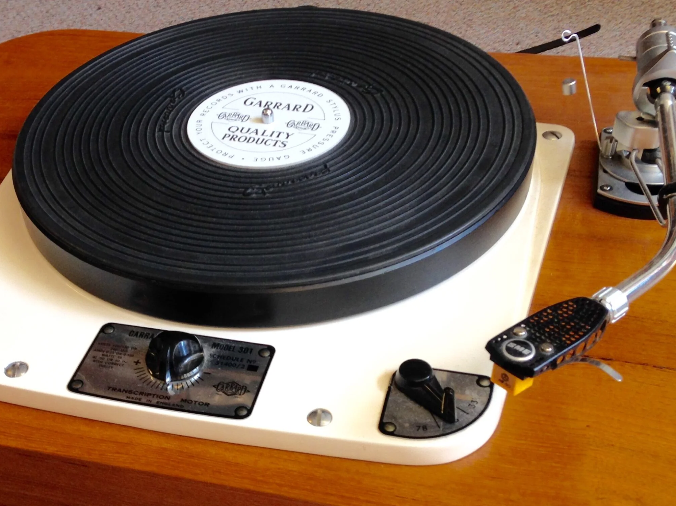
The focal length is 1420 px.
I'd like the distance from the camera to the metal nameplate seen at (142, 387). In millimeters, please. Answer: 743 mm
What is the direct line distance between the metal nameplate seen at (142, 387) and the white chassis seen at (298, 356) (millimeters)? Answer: 84 mm
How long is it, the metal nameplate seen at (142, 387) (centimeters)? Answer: 9.6 cm
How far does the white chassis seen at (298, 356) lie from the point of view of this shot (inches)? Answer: 29.7 in
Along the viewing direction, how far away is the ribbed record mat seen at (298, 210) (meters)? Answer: 0.784 m
